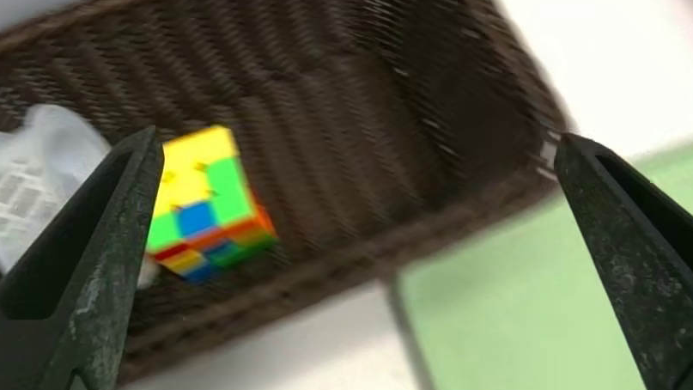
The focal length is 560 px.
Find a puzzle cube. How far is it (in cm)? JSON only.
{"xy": [205, 204], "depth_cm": 27.9}
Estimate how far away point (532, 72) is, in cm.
25.7
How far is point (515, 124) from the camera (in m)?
0.26
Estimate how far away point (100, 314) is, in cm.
8.4
